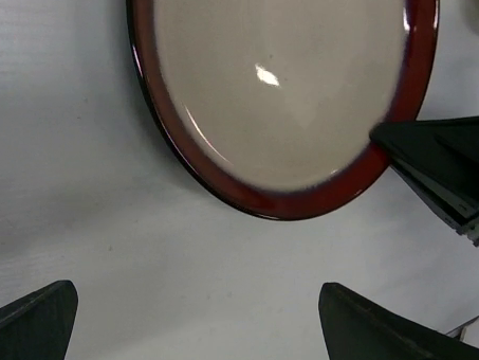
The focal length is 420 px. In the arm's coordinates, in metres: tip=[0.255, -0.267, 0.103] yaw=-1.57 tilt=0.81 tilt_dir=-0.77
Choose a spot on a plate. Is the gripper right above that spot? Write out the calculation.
Plate: pixel (279, 78)
Going straight down, the gripper lands at: (107, 232)
Error right in the picture: about 0.105 m
Error up in the picture: about 0.077 m
Picture right, in the arm's axes = (cos(yaw), sin(yaw)) = (cos(-1.57), sin(-1.57)) = (0.001, -1.000)
Picture up, in the arm's axes = (-sin(yaw), cos(yaw)) = (1.000, 0.001)
Move = error right * picture right + error up * picture up = 0.105 * (0.001, -1.000) + 0.077 * (1.000, 0.001) = (0.077, -0.105) m
Target = tip + move = (0.255, -0.267) + (0.077, -0.105) = (0.332, -0.372) m
Length of the move = sqrt(0.077^2 + (-0.105)^2) = 0.130 m
Lined up (within 0.02 m)? 0.130 >= 0.02, so no
